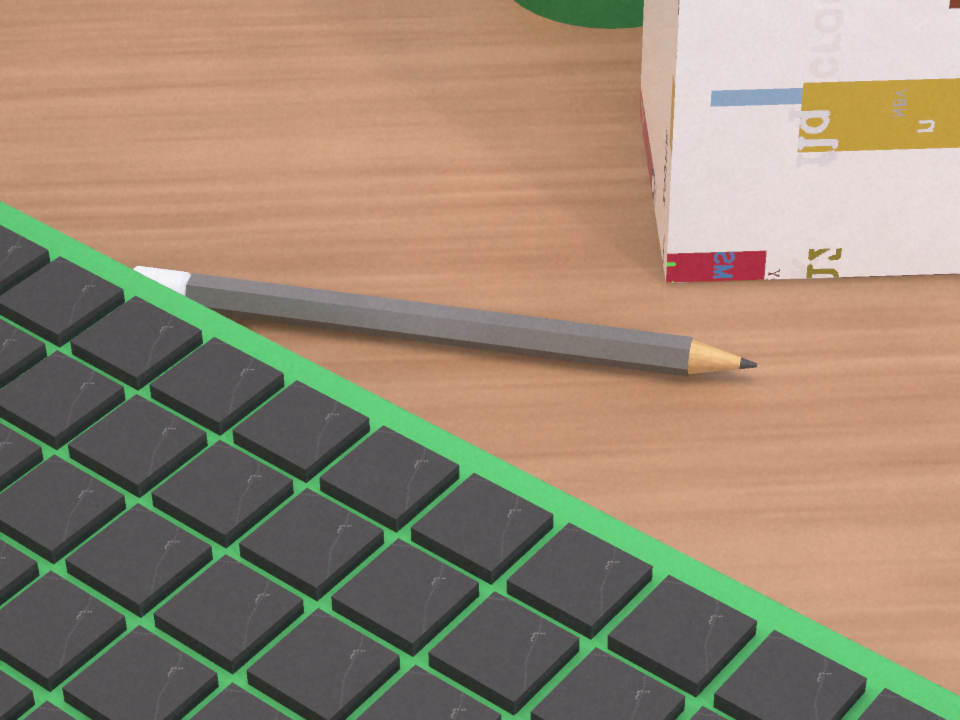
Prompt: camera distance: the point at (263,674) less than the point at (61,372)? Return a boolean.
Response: true

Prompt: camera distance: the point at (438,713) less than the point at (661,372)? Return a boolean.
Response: true

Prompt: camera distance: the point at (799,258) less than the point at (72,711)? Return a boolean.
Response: false

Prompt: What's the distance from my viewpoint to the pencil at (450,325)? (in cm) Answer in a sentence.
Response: Along the camera's viewing axis, the pencil at (450,325) is 42.4 cm out.

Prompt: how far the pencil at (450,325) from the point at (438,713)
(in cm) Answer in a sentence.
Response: The distance from the pencil at (450,325) to the point at (438,713) is 10.3 cm.

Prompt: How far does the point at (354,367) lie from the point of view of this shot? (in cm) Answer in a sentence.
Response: The picture puts the point at (354,367) at a depth of 42.4 cm.

